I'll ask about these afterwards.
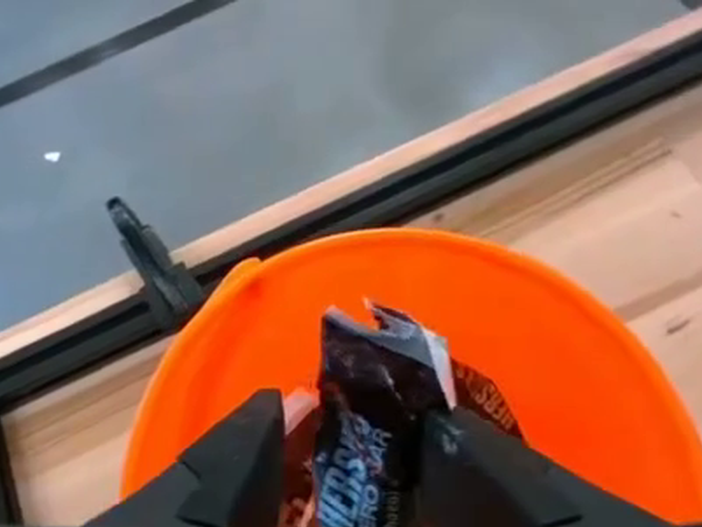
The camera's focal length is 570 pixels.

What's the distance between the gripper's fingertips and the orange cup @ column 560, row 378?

8.5 cm

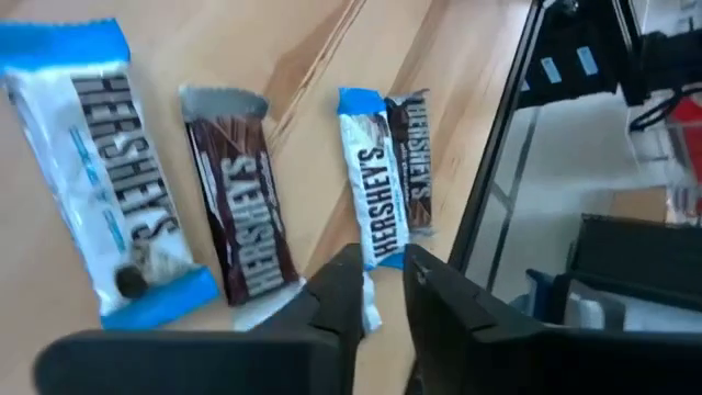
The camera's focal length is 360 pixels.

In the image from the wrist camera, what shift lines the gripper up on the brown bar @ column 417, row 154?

right by 2.6 cm / up by 1.1 cm

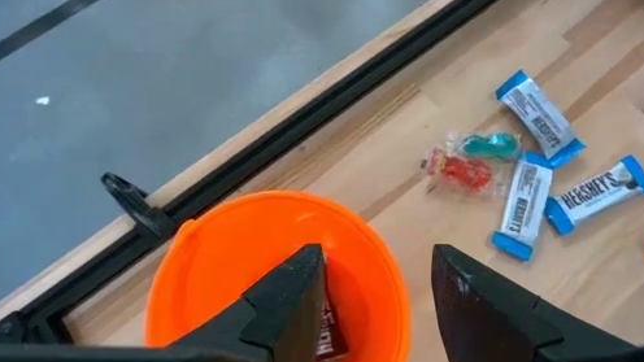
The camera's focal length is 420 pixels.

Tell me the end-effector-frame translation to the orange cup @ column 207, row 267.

left by 9.9 cm / down by 8.2 cm / forward by 14.0 cm

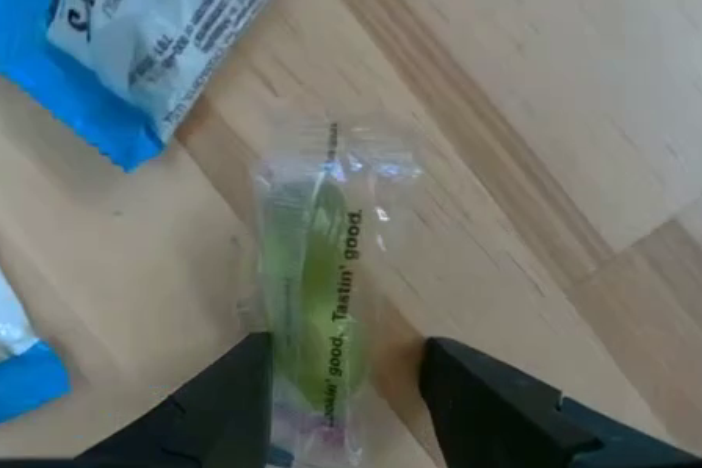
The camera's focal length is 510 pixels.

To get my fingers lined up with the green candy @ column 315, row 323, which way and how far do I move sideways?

left by 0.9 cm

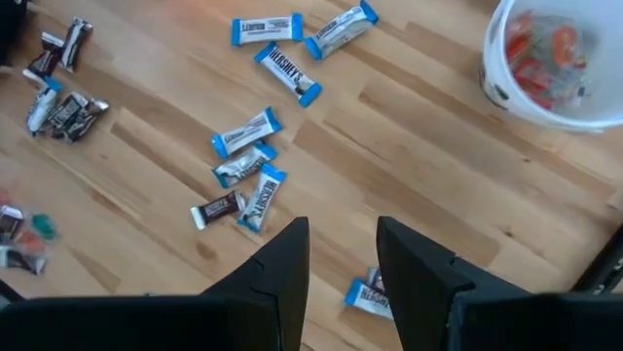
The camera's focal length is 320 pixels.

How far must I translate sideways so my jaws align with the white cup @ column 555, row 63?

right by 23.2 cm

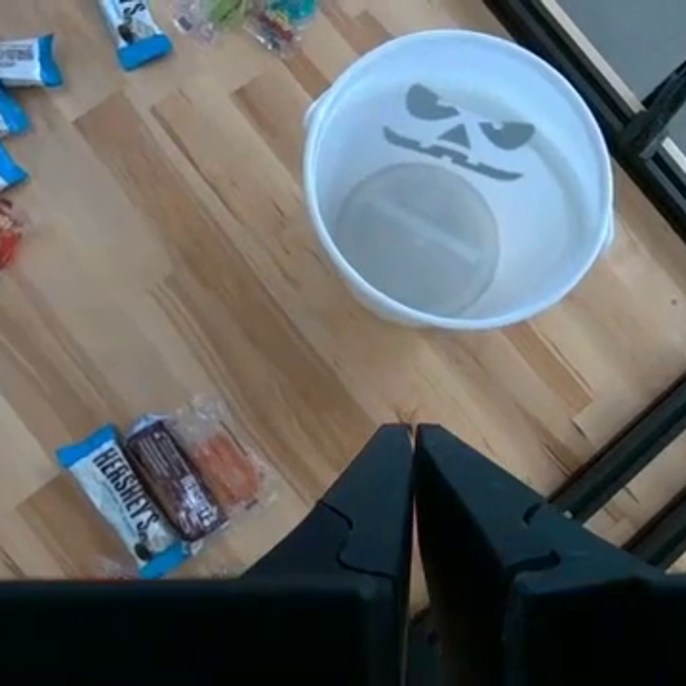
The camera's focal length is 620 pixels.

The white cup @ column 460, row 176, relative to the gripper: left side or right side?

right

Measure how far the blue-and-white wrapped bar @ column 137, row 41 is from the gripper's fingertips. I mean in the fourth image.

7.3 cm

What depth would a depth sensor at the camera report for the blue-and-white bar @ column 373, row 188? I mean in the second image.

17.7 cm

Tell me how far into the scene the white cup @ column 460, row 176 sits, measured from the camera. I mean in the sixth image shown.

40.3 cm

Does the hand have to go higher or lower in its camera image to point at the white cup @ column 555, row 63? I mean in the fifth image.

up

